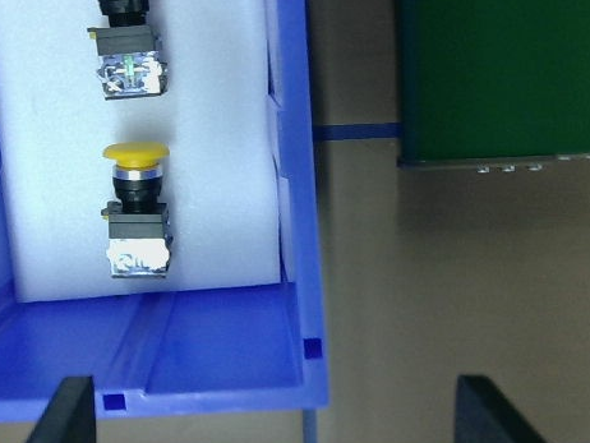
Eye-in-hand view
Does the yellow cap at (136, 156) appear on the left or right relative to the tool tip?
Left
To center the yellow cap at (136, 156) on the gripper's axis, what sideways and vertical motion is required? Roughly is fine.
Left by 0.07 meters, then up by 0.05 meters
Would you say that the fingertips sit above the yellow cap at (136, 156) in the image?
No
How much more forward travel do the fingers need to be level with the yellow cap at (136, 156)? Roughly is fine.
0.18 meters
